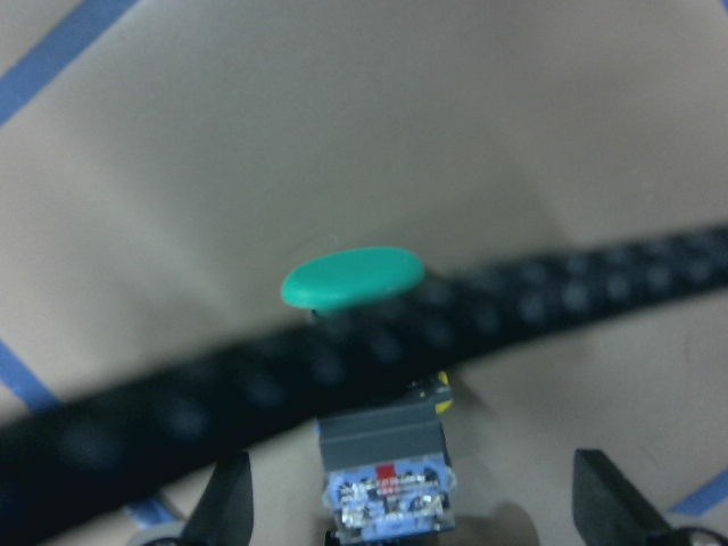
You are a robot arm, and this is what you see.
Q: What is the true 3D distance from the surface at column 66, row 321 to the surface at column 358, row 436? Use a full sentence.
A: The segment joining the surface at column 66, row 321 and the surface at column 358, row 436 has a length of 99 mm.
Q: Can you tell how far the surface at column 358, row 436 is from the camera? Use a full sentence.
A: From the look of it, the surface at column 358, row 436 is 142 mm from the camera.
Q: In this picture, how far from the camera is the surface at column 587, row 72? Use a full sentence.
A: Along the camera's viewing axis, the surface at column 587, row 72 is 155 mm out.
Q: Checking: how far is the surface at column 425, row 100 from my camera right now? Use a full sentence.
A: The surface at column 425, row 100 has a depth from the camera of 156 mm.
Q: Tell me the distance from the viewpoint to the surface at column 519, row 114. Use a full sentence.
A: The depth at the surface at column 519, row 114 is 157 mm.
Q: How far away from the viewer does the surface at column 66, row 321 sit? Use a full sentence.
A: From the look of it, the surface at column 66, row 321 is 166 mm from the camera.
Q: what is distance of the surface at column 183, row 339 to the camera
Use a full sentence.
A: In this image, the depth of the surface at column 183, row 339 is roughly 168 mm.
